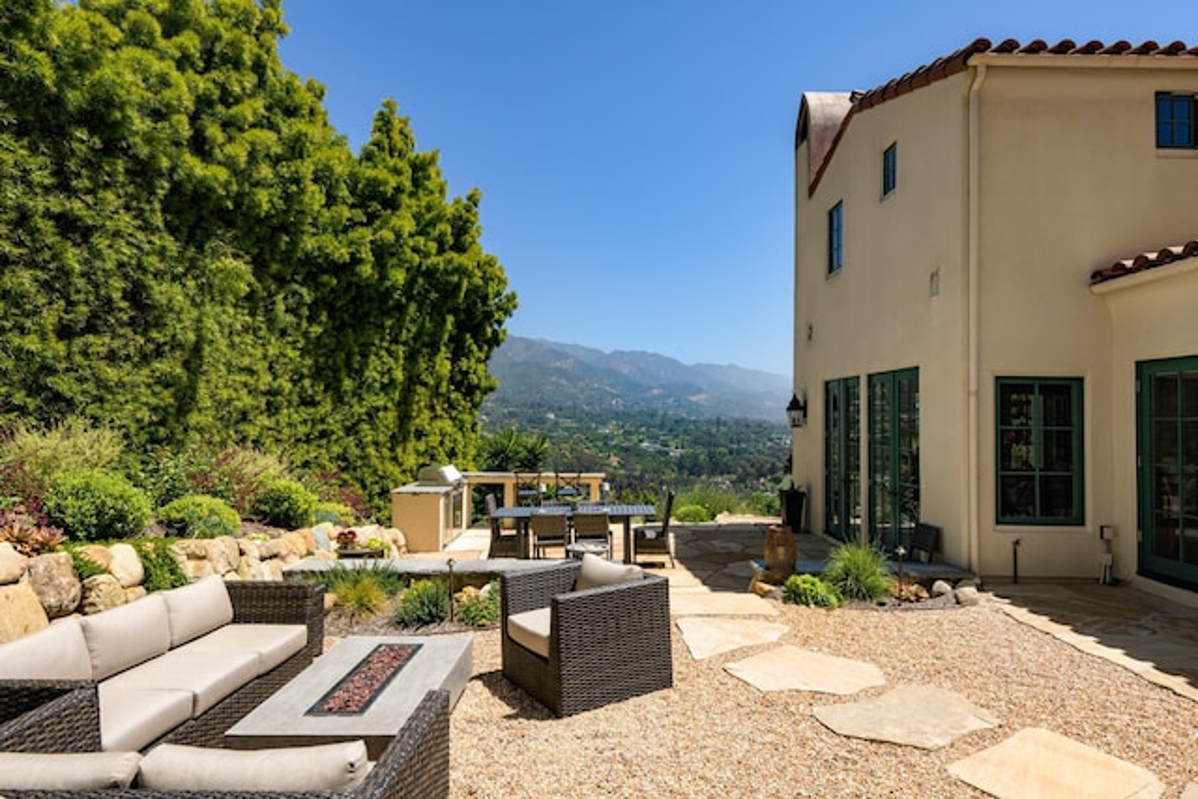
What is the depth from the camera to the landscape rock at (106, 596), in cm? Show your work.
Edge pixels: (81, 594), (127, 594)
True size parallel to the image plane: about 31.7 cm
Apparent size = 127 - 81 = 46 px
Focal length: about 710 px
Distance from the camera = focal length * true size / apparent size = 710 * 31.7 / 46 = 489.3 cm
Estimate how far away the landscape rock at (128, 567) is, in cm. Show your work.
Edge pixels: (126, 542), (126, 587)
True size parallel to the image plane: about 33.6 cm
Apparent size = 587 - 542 = 45 px
Distance from the camera = focal length * true size / apparent size = 710 * 33.6 / 45 = 530.1 cm
